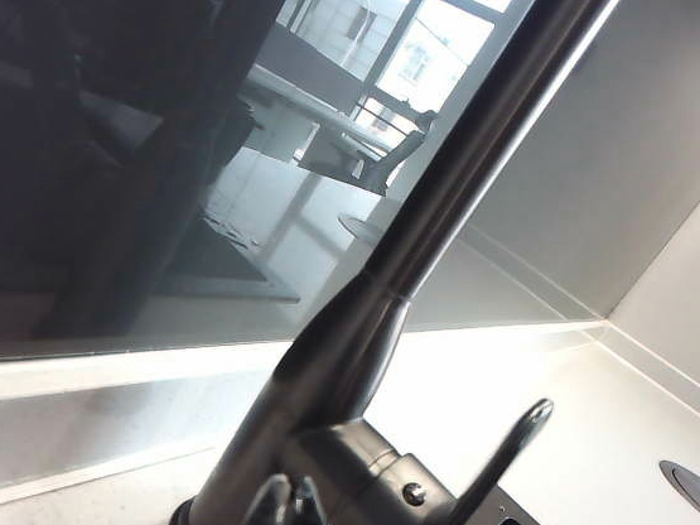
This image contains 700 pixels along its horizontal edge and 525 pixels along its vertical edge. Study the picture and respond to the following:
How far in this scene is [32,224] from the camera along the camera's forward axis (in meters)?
0.201

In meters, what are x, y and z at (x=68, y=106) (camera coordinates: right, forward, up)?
(-0.091, 0.186, 0.050)

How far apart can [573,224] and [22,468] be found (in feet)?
1.975

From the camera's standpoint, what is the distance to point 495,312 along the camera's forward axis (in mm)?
653

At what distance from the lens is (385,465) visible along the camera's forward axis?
210mm

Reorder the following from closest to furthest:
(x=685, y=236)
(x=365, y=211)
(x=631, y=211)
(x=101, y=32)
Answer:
(x=101, y=32) < (x=365, y=211) < (x=631, y=211) < (x=685, y=236)

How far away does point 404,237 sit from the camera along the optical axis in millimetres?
209

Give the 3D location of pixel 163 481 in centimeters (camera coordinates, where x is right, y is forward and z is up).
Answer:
(-8.9, 27.1, -10.4)

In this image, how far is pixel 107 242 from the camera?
22.6 cm

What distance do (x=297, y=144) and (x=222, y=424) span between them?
0.499ft

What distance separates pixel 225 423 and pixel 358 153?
16.1 centimetres

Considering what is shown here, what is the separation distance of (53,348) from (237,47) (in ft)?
0.460

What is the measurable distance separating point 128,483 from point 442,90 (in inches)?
10.16

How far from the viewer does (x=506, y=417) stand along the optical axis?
0.603m

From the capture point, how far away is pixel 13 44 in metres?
0.165

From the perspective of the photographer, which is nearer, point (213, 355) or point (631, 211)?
point (213, 355)

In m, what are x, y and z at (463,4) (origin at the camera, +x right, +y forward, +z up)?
(0.058, 0.295, 0.131)

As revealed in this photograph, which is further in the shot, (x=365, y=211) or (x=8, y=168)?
(x=365, y=211)

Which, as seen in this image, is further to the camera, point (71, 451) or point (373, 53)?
point (373, 53)

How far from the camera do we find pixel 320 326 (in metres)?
0.218

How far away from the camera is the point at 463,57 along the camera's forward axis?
321 millimetres

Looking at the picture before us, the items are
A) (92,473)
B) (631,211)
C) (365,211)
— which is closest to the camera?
(92,473)

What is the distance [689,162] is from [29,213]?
3.109ft
